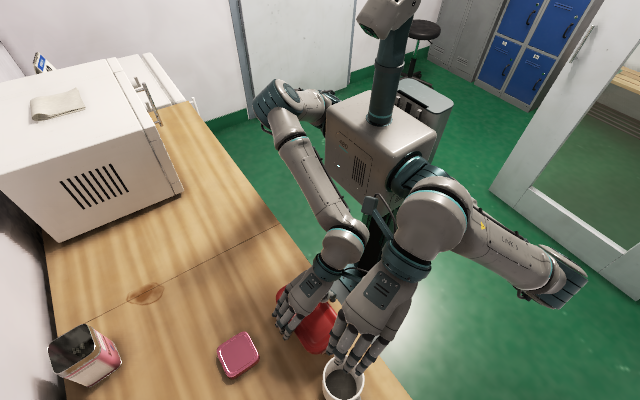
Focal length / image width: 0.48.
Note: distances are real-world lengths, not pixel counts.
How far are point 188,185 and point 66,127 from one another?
350mm

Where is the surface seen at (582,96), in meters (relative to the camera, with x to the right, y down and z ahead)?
(1.269, -0.500, 1.538)

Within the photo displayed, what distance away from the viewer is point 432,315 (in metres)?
1.644

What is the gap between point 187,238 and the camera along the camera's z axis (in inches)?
36.10

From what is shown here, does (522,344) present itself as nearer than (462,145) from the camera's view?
Yes

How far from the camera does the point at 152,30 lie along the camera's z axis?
1.916m

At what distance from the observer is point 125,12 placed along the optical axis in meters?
1.788

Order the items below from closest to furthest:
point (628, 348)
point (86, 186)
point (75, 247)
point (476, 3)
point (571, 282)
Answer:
1. point (571, 282)
2. point (86, 186)
3. point (75, 247)
4. point (628, 348)
5. point (476, 3)

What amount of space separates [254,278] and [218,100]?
198.5cm

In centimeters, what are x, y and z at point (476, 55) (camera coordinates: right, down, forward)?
(149.2, -137.7, 303.1)

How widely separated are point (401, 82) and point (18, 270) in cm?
109.0

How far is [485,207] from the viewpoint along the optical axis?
2130 millimetres

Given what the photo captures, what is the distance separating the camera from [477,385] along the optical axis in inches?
56.59

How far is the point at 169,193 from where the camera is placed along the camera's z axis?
989 millimetres

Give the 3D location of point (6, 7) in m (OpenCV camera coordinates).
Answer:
(-1.496, -0.919, 1.518)

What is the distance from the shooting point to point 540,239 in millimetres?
1968

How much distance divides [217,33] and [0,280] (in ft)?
6.402

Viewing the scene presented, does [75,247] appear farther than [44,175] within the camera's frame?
Yes

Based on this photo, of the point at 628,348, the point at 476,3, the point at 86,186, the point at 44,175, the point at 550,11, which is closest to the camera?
the point at 44,175

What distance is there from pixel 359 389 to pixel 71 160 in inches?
32.64

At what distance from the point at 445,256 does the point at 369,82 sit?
2.005 meters

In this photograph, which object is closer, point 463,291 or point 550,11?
point 463,291

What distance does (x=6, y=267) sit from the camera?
2.363 feet
